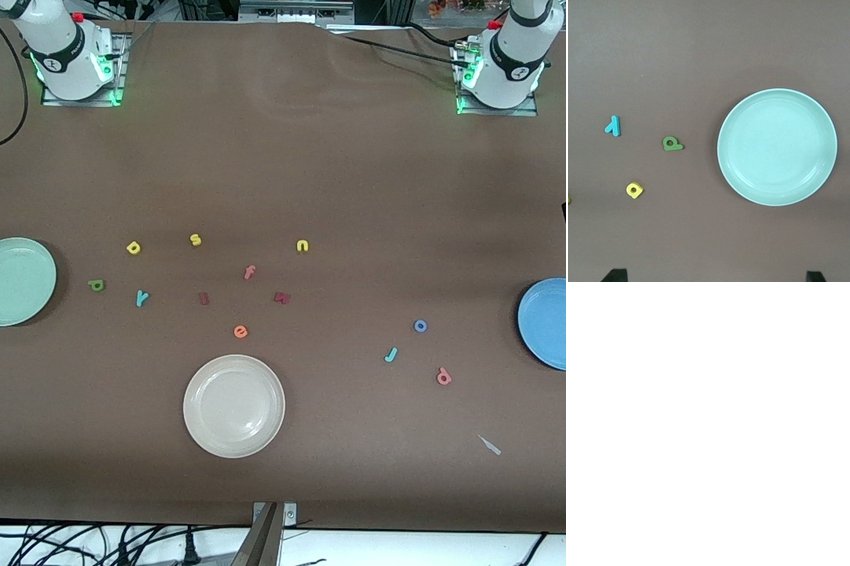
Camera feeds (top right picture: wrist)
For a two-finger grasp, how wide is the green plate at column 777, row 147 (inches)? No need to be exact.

Roughly 8 inches

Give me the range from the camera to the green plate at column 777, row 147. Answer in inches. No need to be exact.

Roughly 21 inches

